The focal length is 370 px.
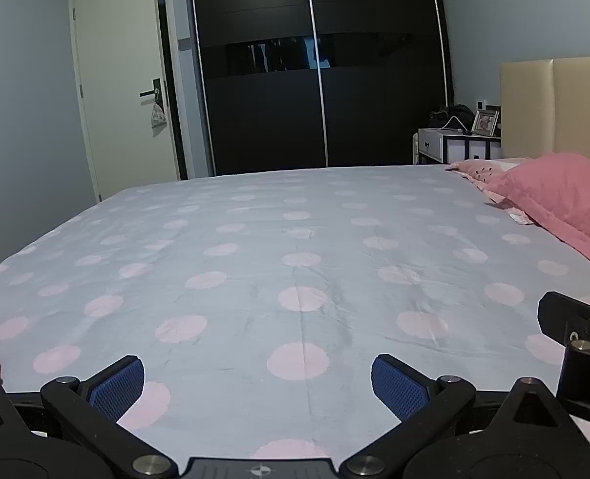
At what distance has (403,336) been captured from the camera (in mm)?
433

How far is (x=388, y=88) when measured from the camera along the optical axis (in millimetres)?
2273

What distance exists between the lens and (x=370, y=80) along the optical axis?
7.432 feet

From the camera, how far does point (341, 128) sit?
2.379 metres

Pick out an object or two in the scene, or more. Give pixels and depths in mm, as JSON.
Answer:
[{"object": "bed", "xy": [297, 248], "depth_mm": 724}]

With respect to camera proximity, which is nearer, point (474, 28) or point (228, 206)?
point (228, 206)

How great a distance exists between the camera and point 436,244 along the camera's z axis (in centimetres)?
70.5

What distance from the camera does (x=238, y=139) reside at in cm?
244.1

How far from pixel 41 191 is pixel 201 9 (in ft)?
5.368

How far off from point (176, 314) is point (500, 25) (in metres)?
2.057

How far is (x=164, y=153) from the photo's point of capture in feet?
7.588

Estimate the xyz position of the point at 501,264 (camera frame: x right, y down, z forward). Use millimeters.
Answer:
(389, 38, 603)

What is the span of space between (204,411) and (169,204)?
0.969m

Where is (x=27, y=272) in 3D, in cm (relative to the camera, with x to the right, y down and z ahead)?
(-64.0, 6.7, 70.1)

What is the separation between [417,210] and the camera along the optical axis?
0.934m

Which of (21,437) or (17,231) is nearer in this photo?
(21,437)

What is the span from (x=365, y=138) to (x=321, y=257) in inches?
75.01

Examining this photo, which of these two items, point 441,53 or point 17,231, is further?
point 441,53
